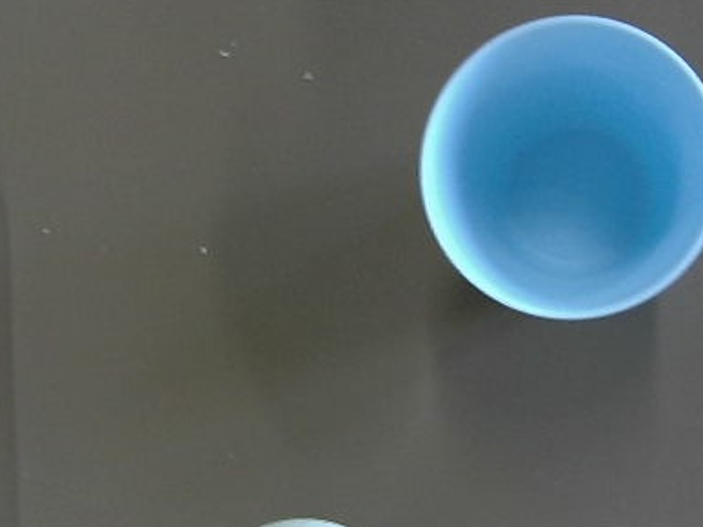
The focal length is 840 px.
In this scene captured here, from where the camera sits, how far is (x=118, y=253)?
344 mm

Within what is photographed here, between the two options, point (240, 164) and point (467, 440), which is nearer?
point (467, 440)

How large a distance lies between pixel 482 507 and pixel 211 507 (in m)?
0.108

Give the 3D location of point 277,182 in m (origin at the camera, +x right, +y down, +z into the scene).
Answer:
(-0.029, -0.031, 0.325)

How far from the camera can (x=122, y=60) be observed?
0.345m

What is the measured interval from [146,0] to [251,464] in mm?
189

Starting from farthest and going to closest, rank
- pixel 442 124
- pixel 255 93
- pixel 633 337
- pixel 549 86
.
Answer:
1. pixel 255 93
2. pixel 633 337
3. pixel 549 86
4. pixel 442 124

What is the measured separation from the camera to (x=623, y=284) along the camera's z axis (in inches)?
9.34

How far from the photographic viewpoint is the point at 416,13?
0.311 m

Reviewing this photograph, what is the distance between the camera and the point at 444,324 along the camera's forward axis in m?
0.306

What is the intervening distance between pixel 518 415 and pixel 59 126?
21.9cm

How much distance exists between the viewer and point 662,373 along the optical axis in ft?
0.933

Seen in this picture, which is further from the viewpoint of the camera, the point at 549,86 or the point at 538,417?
the point at 538,417

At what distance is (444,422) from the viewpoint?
0.306 m

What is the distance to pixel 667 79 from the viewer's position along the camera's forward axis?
0.714 ft

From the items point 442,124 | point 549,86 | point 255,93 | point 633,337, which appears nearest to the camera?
point 442,124

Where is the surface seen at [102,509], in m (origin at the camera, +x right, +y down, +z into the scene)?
(-0.103, 0.102, 0.345)

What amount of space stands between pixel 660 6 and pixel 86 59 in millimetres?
223

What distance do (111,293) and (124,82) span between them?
8.6cm

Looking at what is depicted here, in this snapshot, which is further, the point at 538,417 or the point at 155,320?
the point at 155,320

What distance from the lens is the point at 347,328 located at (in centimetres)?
31.6

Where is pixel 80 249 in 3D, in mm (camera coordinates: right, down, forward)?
(-112, -6, 350)

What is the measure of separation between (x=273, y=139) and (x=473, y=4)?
3.51 inches
